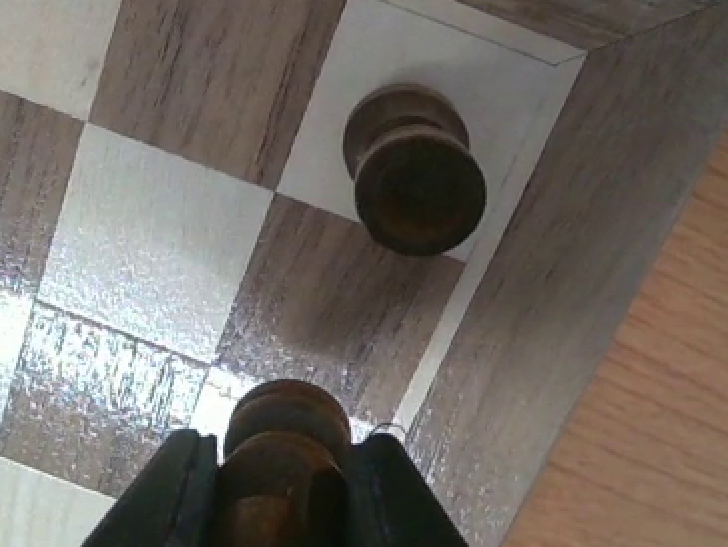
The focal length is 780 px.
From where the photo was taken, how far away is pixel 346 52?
107mm

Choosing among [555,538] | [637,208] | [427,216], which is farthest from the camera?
[555,538]

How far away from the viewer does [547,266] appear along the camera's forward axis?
0.388ft

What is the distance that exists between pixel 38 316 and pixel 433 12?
3.00 inches

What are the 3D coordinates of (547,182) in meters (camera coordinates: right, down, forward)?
(0.026, -0.013, 0.114)

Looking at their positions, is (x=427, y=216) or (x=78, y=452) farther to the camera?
(x=78, y=452)

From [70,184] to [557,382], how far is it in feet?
0.263

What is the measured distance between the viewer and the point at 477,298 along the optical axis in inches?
4.73

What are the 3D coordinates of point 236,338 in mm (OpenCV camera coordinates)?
(-20, 10, 122)

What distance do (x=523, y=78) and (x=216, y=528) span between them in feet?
0.230

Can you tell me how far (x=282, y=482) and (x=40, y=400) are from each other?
6.2 cm

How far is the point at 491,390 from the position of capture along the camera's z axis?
126 millimetres

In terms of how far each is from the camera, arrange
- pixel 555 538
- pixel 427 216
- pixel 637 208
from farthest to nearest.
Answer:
pixel 555 538 → pixel 637 208 → pixel 427 216

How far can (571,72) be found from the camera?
0.108 meters

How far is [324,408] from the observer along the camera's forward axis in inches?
4.05

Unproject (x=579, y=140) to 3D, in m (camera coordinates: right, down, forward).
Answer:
(0.030, -0.019, 0.112)

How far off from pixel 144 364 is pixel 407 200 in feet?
0.201

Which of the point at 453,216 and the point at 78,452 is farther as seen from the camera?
the point at 78,452

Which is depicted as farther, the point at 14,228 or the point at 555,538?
the point at 555,538

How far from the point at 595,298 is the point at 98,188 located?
76mm

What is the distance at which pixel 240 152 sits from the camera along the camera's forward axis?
0.366ft

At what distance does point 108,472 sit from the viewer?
0.131 meters

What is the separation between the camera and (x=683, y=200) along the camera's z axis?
0.115m
